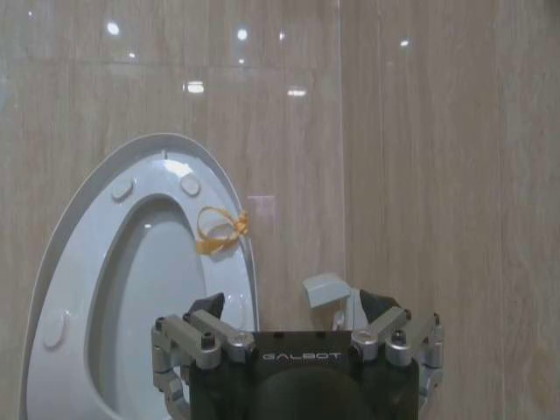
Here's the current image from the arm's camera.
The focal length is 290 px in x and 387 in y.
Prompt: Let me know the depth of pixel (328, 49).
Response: 36.0 inches

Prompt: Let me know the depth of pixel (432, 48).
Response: 20.1 inches

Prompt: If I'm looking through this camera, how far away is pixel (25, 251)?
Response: 29.1 inches

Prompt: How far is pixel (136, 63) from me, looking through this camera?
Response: 32.1 inches

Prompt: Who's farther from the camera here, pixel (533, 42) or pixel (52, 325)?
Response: Pixel (52, 325)

